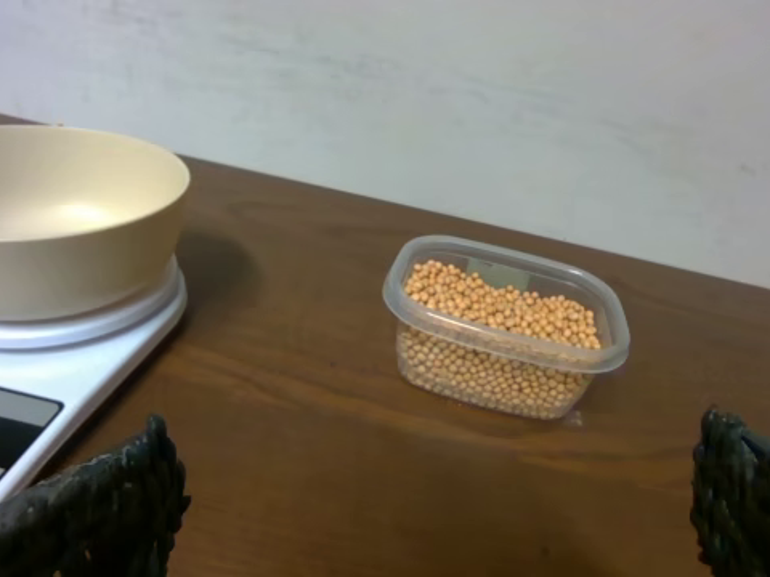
Would someone who claims the bowl located at <53, 199> lies right of the image centre be mistaken?
Yes.

After a vertical flip of this frame, where would the white scale located at <18, 377> appear: right or left?
Left.

